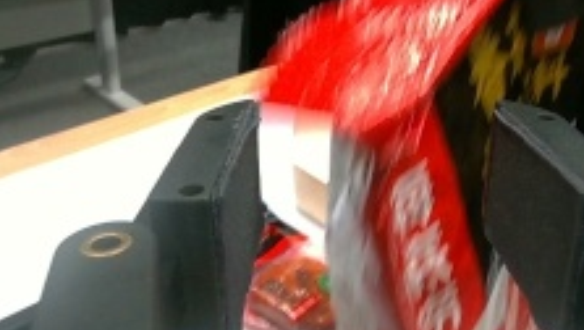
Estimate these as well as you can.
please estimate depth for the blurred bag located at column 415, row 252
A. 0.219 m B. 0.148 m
B.
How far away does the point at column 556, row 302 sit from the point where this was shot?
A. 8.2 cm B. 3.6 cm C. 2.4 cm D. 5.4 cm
A.
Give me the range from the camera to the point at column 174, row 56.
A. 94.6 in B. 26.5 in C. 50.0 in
A.
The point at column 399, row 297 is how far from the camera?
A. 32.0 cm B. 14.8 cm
B.
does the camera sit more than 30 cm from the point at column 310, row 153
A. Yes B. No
A.
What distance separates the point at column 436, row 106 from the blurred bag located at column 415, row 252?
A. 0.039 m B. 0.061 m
A.
